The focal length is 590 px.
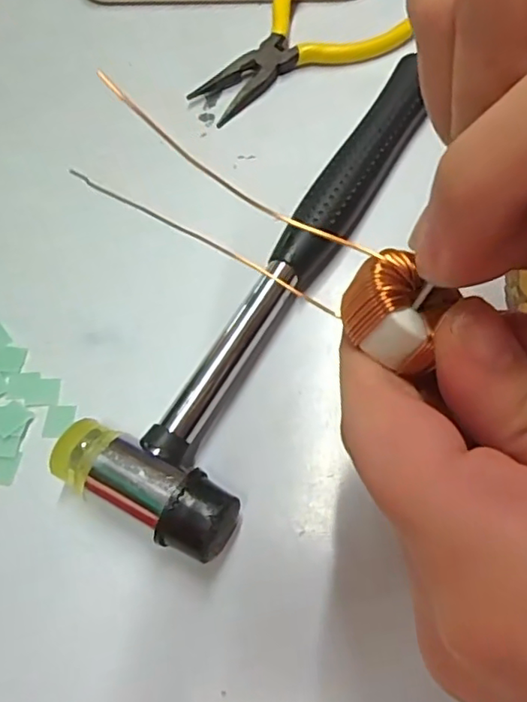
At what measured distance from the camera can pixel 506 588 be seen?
0.073 metres

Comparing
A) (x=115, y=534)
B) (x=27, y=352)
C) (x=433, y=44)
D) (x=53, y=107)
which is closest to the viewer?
(x=433, y=44)

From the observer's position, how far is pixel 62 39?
1.047ft

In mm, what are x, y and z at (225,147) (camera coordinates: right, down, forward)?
(-18, -95, 273)

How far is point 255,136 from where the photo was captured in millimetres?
275

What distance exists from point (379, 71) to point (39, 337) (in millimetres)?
204

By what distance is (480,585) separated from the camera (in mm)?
75

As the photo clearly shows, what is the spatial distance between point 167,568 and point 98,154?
0.190 metres

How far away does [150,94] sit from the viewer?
291 millimetres

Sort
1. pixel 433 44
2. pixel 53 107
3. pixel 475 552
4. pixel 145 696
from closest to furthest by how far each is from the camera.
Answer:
pixel 475 552
pixel 433 44
pixel 145 696
pixel 53 107

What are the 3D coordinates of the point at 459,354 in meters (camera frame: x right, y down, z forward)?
(0.035, 0.001, 0.103)

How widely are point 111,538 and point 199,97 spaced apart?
0.206 m

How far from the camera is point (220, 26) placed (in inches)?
12.35

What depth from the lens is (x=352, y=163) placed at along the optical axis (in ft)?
0.779

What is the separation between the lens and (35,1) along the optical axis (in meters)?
0.332

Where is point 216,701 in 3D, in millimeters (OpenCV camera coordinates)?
(-13, 102, 173)

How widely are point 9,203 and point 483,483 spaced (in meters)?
0.248

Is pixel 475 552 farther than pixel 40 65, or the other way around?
pixel 40 65

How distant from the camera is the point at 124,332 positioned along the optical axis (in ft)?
0.761

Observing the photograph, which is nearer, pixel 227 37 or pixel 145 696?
pixel 145 696

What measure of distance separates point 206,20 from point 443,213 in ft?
0.924

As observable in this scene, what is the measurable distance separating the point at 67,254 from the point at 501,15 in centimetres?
20.4

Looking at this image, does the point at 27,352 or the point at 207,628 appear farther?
the point at 27,352
